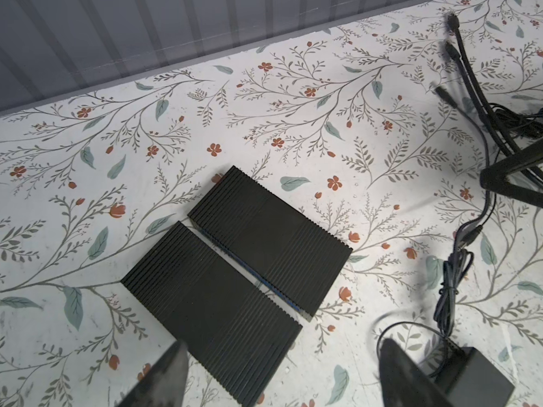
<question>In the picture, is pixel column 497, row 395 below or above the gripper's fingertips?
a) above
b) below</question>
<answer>b)</answer>
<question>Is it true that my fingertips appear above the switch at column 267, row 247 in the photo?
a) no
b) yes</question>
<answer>a)</answer>
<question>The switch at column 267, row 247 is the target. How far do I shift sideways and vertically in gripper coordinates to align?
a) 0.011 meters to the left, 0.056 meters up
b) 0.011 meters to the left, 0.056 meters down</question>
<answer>b)</answer>
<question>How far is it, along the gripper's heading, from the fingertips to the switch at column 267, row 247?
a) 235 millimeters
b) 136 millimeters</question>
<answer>b)</answer>
